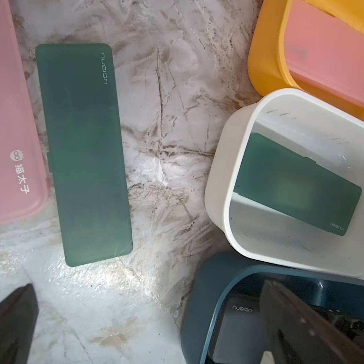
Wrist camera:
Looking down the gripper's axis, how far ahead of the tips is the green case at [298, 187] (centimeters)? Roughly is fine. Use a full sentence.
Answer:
Looking down the gripper's axis, the fingertips are behind the green case at [298, 187] by 19 centimetres.
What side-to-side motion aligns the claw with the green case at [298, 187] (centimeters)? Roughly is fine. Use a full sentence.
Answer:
With respect to the gripper tips, the lateral displacement of the green case at [298, 187] is 19 centimetres to the right.
